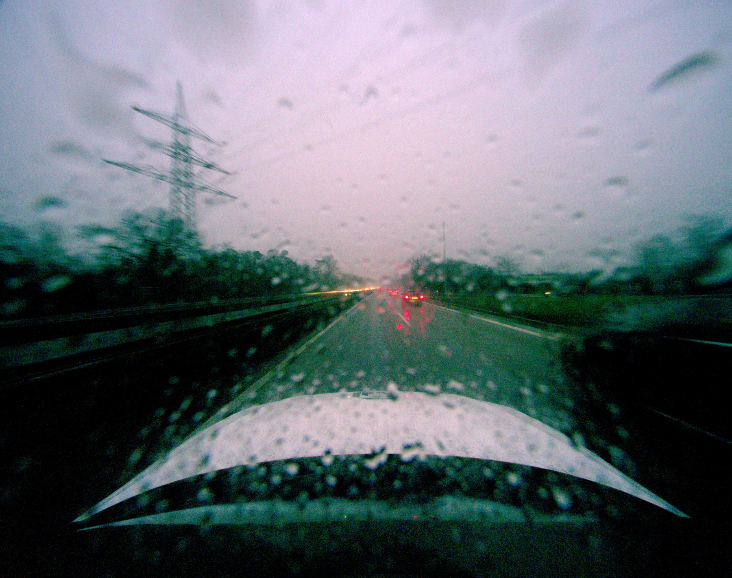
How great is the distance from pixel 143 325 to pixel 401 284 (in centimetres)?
2008

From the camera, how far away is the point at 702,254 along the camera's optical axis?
110ft

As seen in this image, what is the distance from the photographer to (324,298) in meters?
19.1

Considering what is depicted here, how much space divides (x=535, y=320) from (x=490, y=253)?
420cm

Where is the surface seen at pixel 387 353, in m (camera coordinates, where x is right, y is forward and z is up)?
(0.39, 6.49, -1.55)

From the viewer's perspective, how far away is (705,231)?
3457cm

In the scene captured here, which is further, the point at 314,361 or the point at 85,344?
the point at 314,361

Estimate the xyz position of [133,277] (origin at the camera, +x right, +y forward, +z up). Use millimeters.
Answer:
(-32358, 37265, 1403)

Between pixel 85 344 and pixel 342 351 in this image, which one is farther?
pixel 342 351

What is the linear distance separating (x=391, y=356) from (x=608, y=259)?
1228cm

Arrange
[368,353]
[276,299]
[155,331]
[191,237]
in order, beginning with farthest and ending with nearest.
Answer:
[191,237], [276,299], [368,353], [155,331]

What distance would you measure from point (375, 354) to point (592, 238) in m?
12.5

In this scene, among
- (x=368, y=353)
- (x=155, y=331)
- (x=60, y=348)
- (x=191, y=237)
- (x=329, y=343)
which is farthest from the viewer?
(x=191, y=237)

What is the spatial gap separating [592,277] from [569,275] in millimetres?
883

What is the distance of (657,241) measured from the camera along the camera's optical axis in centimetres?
4042

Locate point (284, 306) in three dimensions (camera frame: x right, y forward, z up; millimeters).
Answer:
(-3545, 11260, -785)

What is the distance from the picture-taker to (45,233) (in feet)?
152

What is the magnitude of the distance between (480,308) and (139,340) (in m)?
17.5

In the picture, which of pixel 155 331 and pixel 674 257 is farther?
pixel 674 257

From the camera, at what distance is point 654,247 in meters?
40.8

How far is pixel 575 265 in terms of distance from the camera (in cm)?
1304

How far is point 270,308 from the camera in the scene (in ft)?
32.2

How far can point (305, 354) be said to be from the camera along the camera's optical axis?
6.38 m
